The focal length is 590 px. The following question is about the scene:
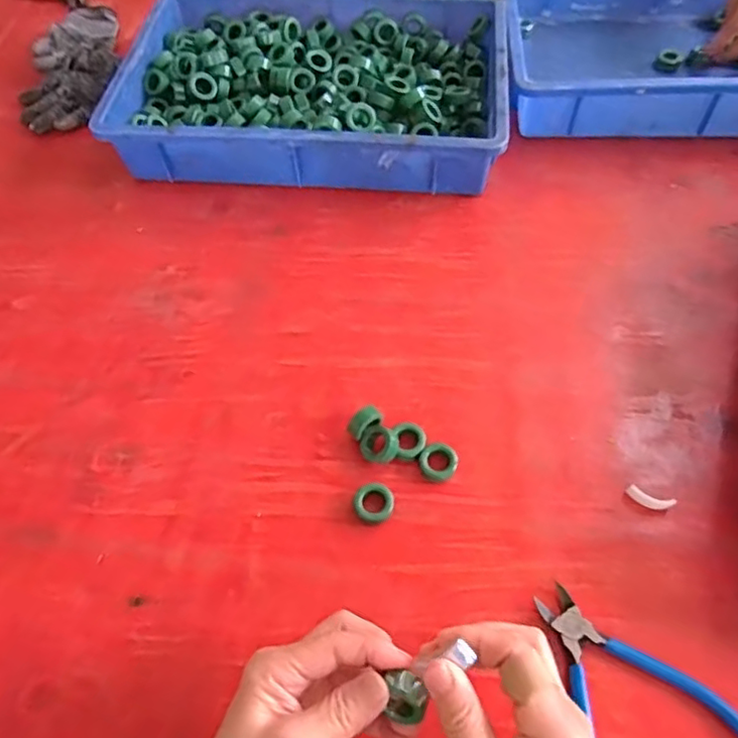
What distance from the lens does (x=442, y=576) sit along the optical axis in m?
0.442

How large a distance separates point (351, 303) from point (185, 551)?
267 millimetres

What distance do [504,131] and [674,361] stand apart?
0.276 meters

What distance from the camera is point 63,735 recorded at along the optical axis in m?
0.400

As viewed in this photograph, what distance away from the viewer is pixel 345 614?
0.358 meters

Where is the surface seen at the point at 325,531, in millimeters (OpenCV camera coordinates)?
(-34, 126, 461)

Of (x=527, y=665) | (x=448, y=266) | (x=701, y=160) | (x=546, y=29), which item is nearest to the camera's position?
(x=527, y=665)

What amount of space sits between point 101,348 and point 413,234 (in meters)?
0.332

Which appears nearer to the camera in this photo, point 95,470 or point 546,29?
point 95,470

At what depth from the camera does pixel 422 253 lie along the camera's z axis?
617 mm

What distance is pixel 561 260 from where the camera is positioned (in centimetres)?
60.0

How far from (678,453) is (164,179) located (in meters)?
0.589

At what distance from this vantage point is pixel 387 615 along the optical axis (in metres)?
0.428

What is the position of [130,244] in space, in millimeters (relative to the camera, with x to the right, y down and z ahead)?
(-254, -133, 635)

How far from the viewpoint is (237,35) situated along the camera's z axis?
721mm

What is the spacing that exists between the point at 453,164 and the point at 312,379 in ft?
0.893

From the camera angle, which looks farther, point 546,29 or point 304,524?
point 546,29

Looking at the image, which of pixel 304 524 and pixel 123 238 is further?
pixel 123 238

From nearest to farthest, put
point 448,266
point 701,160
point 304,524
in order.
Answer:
point 304,524
point 448,266
point 701,160

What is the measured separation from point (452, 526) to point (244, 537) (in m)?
0.162

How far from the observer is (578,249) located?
23.88 inches

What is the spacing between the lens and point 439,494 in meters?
0.475

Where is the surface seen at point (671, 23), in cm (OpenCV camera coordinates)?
(42.4, -48.2, 81.7)
